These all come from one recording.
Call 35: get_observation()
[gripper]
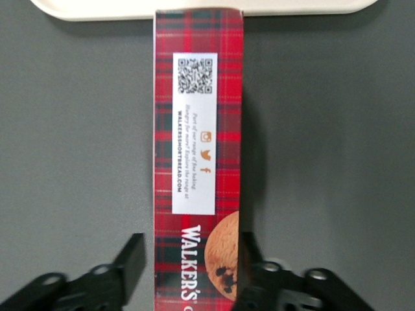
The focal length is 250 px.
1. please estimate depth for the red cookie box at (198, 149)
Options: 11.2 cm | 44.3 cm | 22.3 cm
11.2 cm
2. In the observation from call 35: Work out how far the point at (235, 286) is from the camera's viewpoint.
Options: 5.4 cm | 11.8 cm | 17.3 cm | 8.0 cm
11.8 cm
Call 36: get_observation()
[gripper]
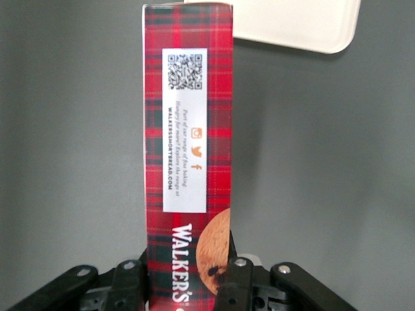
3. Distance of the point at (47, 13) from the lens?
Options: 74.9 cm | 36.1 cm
36.1 cm
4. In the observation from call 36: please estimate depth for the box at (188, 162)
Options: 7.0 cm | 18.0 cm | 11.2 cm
11.2 cm
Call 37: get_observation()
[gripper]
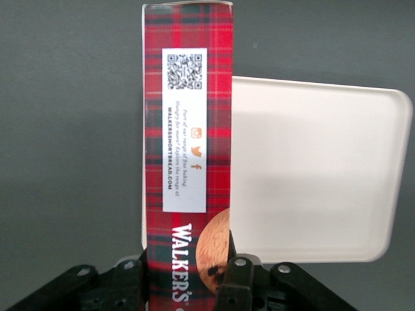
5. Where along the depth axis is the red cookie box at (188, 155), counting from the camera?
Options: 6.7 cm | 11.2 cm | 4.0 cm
11.2 cm
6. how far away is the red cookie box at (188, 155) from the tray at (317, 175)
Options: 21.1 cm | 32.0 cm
32.0 cm
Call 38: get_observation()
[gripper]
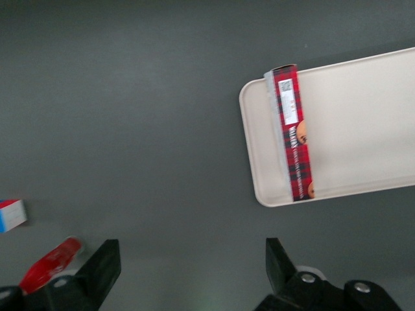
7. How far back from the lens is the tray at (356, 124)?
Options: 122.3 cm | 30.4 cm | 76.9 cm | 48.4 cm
48.4 cm
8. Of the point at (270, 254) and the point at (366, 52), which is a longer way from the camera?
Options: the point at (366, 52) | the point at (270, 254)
the point at (366, 52)
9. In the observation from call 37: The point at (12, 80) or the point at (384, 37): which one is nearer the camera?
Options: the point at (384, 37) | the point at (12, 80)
the point at (12, 80)
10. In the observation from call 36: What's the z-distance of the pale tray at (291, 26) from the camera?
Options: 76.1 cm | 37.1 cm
37.1 cm
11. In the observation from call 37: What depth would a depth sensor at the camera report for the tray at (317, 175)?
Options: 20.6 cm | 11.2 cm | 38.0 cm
38.0 cm
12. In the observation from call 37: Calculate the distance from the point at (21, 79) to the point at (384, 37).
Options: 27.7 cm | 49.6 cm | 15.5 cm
49.6 cm
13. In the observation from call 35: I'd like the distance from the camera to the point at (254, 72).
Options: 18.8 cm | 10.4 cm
18.8 cm
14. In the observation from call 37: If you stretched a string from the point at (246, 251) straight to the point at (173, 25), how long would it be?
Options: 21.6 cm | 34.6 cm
34.6 cm
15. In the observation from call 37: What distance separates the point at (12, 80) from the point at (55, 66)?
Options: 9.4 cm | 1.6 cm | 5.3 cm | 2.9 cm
5.3 cm
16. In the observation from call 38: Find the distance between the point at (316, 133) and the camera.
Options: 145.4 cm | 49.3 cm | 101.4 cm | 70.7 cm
49.3 cm
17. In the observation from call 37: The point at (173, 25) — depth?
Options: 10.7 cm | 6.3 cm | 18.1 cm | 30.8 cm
10.7 cm
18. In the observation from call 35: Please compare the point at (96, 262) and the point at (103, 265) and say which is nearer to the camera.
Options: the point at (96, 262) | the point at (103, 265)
the point at (103, 265)
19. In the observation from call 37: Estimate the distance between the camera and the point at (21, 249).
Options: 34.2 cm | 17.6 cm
34.2 cm
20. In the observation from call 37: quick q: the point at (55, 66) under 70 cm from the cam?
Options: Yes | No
Yes
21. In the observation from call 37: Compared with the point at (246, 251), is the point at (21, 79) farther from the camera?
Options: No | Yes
No
